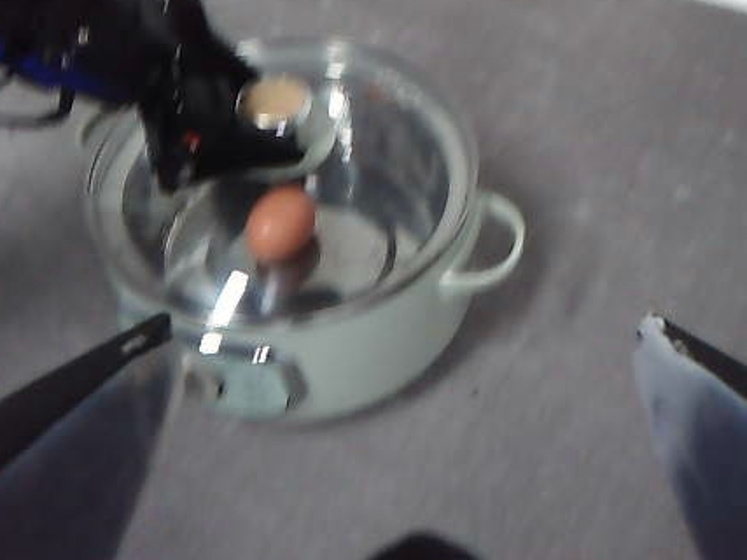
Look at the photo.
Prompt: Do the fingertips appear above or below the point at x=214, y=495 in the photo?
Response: above

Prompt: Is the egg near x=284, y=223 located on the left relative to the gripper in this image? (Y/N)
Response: Y

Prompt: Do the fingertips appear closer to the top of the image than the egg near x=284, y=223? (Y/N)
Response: N

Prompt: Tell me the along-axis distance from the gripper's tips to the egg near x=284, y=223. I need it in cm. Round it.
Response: 37 cm

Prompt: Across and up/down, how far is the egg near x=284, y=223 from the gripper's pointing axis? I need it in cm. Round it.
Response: left 8 cm, down 15 cm

